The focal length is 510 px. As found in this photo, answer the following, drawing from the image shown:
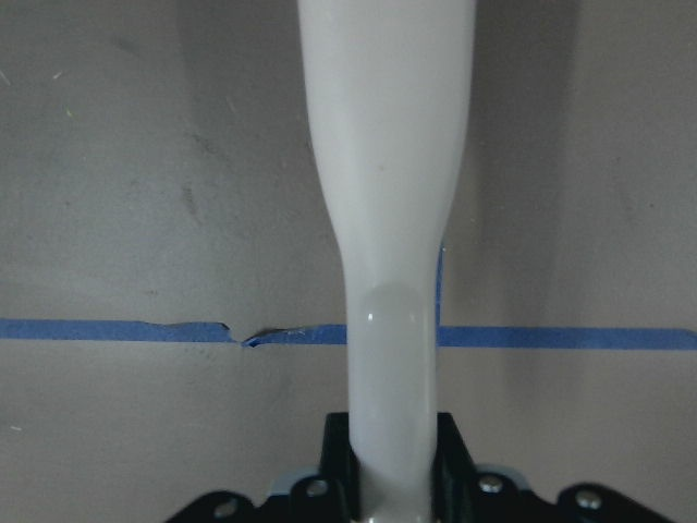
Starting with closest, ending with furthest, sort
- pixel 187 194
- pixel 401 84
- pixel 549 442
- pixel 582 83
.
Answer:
pixel 401 84 < pixel 582 83 < pixel 187 194 < pixel 549 442

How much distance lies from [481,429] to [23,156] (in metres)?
0.221

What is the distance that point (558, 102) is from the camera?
172 millimetres

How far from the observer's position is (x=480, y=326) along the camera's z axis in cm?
20.7

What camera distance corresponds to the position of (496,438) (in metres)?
0.229

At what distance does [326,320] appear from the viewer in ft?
0.695

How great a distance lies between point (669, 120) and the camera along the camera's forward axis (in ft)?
0.564

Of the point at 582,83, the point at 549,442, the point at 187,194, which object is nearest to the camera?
the point at 582,83

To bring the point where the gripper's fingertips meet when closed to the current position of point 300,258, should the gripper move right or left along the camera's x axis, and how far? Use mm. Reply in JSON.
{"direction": "left", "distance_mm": 32}

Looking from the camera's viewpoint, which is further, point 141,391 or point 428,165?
point 141,391

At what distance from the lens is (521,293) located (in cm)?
20.1

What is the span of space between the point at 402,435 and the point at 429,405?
0.41 inches

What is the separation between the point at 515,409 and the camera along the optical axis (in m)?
0.222

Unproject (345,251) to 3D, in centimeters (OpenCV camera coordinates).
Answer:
(-0.1, -0.3, 13.4)

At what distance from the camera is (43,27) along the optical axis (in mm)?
175

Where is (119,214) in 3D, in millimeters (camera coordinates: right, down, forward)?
(-91, -20, 200)

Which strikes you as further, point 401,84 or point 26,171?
point 26,171

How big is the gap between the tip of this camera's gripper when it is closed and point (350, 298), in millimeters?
56

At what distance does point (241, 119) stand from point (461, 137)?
0.089m

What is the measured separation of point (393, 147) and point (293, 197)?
78 millimetres

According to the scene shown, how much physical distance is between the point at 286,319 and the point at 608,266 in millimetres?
129

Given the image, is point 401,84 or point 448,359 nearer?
point 401,84

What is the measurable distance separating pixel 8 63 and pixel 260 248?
112mm

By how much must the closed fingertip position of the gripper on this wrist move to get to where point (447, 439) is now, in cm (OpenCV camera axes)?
(1.4, -0.9, -2.2)

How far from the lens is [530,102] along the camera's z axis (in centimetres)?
17.3

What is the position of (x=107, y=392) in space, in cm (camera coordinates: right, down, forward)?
(-11.3, 6.0, 23.5)

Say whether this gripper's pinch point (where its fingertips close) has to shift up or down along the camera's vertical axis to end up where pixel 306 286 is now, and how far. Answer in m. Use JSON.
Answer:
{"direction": "up", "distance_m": 0.049}
